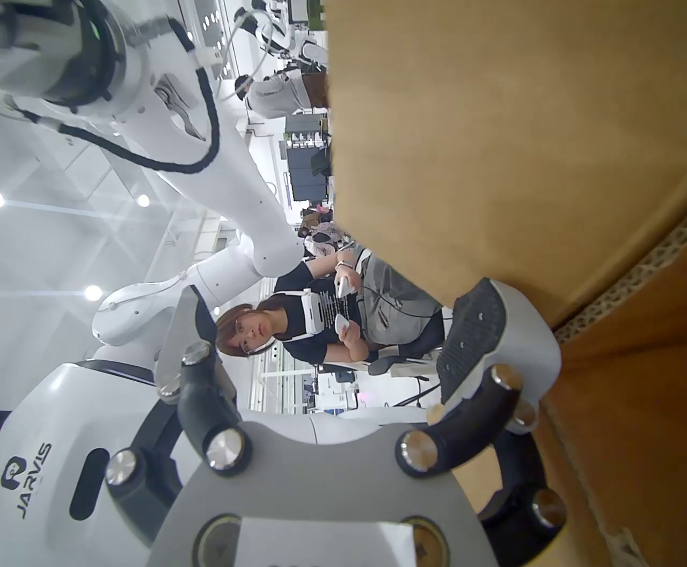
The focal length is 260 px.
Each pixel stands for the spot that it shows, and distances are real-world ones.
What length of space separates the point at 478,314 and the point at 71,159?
5.405 meters

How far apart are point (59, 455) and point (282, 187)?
5997 millimetres

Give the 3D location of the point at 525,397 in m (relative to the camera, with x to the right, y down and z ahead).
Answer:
(0.058, 0.037, 0.072)

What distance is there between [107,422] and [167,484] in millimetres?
333

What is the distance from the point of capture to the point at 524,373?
7.0 cm

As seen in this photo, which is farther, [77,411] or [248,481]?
[77,411]

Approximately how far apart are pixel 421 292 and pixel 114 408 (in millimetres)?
710

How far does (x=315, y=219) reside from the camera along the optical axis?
14.195 ft

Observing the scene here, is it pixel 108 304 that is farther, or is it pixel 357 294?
pixel 357 294

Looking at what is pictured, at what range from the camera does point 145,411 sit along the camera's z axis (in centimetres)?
31.6

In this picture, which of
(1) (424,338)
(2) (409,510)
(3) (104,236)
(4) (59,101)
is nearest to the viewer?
(2) (409,510)

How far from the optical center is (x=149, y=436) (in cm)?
7.4

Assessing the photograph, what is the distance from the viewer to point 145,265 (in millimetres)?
4335

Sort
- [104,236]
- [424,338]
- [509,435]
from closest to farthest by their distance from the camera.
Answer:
[509,435], [424,338], [104,236]

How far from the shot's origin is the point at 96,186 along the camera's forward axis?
383.0 cm

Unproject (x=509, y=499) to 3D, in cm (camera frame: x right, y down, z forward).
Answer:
(4.7, 6.0, 6.2)

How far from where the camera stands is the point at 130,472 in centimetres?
6.1

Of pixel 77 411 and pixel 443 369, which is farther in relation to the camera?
pixel 77 411

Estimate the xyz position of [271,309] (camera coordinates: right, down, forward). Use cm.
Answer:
(-21.8, 12.5, 91.5)

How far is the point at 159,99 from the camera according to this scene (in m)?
0.186

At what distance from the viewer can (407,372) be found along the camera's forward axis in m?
1.046

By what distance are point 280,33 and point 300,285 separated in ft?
10.363

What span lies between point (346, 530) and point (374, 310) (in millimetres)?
901
